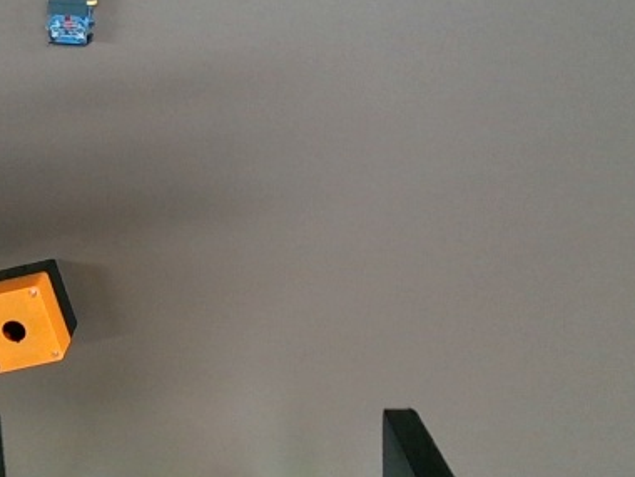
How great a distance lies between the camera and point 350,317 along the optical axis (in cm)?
68.4

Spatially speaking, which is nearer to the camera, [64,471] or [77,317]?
[77,317]

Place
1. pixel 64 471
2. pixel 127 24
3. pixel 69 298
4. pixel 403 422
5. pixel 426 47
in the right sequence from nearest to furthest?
1. pixel 403 422
2. pixel 127 24
3. pixel 426 47
4. pixel 69 298
5. pixel 64 471

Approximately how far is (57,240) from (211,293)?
0.16 m

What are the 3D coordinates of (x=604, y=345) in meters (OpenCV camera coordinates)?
(0.299, 0.111, 0.733)

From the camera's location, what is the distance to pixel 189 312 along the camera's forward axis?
65.9 centimetres

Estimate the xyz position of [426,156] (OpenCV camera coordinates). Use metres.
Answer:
(0.102, -0.079, 0.630)

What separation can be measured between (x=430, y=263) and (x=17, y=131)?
42.2 cm

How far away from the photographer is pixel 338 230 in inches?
25.45

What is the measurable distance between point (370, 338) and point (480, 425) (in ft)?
0.56

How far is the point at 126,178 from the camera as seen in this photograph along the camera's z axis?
23.58 inches

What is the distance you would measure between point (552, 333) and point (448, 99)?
0.920ft

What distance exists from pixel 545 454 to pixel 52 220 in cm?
59.6

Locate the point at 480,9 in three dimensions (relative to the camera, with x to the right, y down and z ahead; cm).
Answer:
(14.5, -20.5, 58.4)

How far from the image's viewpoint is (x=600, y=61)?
616 mm

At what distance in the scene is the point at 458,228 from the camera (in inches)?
26.05

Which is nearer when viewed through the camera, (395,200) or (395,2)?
(395,2)

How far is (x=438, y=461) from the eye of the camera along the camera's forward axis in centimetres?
12.9

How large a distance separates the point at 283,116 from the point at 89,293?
0.27 m

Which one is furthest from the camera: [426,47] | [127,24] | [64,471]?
[64,471]

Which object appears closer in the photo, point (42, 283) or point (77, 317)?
point (42, 283)

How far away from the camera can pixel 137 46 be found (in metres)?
0.56

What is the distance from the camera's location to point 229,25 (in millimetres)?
560
